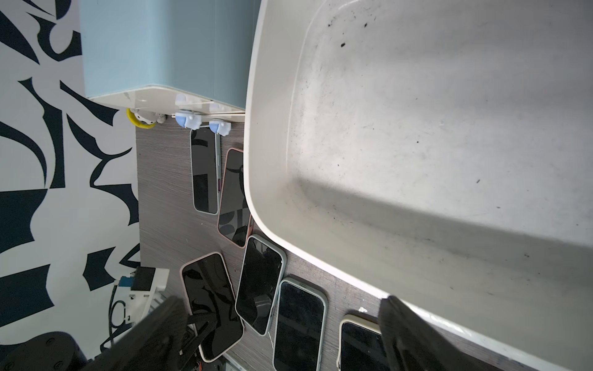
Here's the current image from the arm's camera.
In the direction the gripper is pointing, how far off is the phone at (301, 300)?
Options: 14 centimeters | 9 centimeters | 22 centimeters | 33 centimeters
14 centimeters
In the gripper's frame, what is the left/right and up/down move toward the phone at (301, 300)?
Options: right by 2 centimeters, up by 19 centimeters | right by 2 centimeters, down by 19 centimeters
right by 2 centimeters, down by 19 centimeters
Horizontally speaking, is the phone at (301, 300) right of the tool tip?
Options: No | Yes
Yes
